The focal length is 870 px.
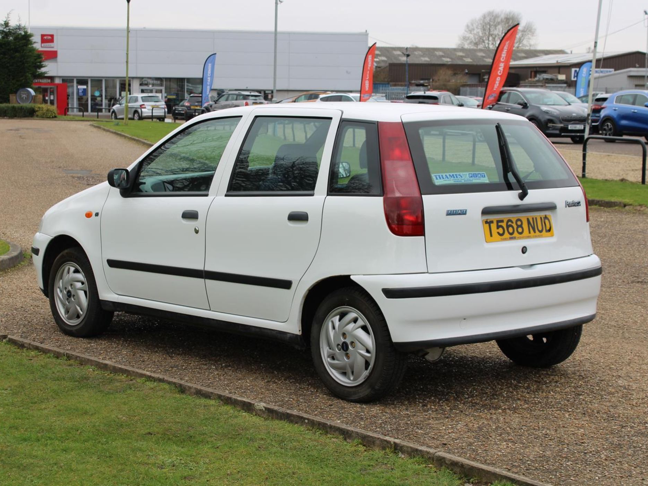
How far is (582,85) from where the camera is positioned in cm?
4465

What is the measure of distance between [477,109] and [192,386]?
2411 mm

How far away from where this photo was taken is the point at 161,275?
19.2 feet

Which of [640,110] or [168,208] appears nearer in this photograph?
[168,208]

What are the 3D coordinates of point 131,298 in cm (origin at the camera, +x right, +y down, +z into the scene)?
(-134, 39, 611)

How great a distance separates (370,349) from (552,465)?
121 centimetres

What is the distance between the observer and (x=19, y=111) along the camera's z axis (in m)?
51.8

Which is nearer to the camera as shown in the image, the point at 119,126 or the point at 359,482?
the point at 359,482

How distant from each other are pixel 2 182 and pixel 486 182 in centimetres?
1459

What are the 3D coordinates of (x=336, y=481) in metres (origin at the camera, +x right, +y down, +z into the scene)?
(0.05, 1.02, 3.74)

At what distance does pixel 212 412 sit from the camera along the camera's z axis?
4.64 metres

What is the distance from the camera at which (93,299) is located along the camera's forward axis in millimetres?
6379

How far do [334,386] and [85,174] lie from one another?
15.4m

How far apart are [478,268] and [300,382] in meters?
1.38

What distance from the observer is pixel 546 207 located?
16.5 ft

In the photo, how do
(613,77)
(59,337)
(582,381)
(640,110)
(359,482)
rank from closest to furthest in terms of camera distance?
(359,482)
(582,381)
(59,337)
(640,110)
(613,77)

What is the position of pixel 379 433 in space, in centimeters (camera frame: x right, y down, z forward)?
(27, 94, 431)

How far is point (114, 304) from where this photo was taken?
6208 millimetres

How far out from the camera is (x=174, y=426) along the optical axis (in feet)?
14.5

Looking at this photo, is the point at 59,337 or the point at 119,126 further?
the point at 119,126

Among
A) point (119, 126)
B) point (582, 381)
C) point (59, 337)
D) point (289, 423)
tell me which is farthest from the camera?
point (119, 126)

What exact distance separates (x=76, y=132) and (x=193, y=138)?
32.2m

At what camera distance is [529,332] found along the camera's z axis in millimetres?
4871
